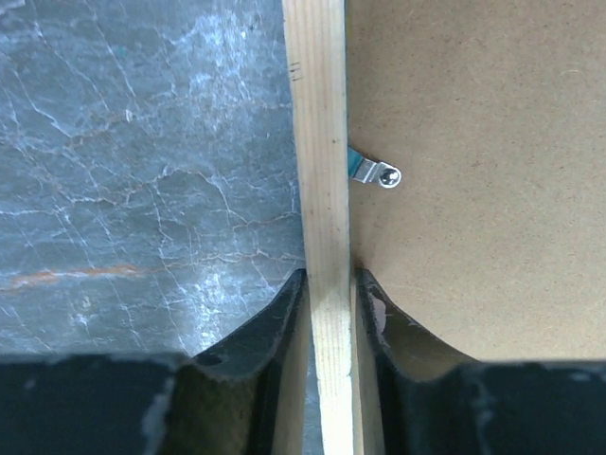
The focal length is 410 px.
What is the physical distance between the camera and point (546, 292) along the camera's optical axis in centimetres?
15.9

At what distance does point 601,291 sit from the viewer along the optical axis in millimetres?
157

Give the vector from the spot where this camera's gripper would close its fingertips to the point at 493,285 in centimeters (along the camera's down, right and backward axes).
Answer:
(0.4, 6.6, -1.0)

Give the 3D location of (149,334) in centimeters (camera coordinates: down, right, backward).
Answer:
(4.7, -6.7, -18.6)

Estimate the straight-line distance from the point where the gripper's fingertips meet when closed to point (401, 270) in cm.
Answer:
2.9

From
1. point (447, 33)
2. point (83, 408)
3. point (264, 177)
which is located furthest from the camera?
point (264, 177)

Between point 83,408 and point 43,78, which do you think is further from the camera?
point 43,78

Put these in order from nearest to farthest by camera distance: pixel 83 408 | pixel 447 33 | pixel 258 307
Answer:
pixel 83 408
pixel 447 33
pixel 258 307

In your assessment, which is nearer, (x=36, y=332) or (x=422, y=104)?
(x=422, y=104)

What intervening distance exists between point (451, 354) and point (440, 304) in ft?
0.335

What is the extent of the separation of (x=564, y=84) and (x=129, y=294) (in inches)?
6.86

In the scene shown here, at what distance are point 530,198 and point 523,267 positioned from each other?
32 millimetres

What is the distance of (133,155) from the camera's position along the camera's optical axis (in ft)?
0.458

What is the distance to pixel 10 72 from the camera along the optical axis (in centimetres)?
12.7

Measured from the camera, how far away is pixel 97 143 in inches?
5.43

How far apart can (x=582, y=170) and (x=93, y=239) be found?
0.576 ft

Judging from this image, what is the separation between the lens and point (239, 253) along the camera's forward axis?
0.521 ft

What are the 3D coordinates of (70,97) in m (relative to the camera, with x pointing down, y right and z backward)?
(-0.040, -0.070, -0.130)

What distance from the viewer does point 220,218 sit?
150 millimetres

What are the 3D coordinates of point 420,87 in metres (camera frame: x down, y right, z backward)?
(-0.041, 0.035, -0.118)

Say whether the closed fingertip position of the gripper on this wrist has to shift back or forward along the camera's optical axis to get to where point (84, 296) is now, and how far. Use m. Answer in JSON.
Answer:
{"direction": "forward", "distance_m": 0.027}

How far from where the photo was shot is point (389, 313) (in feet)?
0.327

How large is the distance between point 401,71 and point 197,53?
59mm

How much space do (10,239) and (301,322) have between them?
0.129 m

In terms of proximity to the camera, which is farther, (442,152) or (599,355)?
(599,355)

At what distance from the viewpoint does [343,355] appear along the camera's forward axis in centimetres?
17.3

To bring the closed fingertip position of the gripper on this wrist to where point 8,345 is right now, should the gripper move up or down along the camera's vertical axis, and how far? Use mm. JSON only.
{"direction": "down", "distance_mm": 34}
